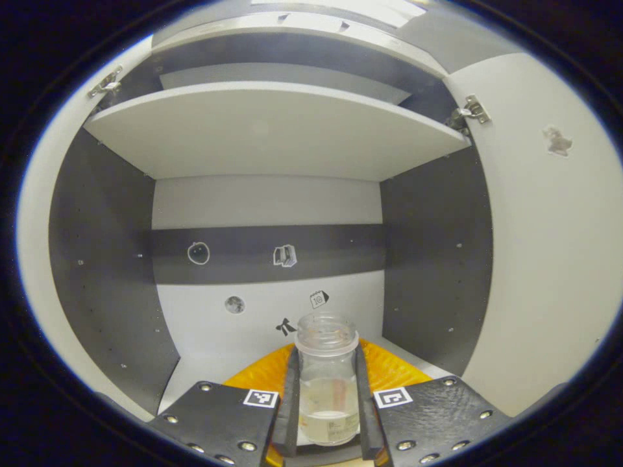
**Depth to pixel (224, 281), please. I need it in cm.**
35.7 cm, roughly.

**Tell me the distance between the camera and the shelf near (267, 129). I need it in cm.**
Roughly 23.5 cm.

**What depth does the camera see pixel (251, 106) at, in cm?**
It's 17.9 cm away.

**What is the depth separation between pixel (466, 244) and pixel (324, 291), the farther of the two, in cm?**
15.7 cm more distance.

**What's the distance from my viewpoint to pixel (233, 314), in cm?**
35.3 cm from the camera.

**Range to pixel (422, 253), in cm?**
35.0 cm from the camera.

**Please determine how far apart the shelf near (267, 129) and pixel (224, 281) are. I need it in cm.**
The distance is about 30.3 cm.

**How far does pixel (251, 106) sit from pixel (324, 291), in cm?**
I'd say 38.5 cm.

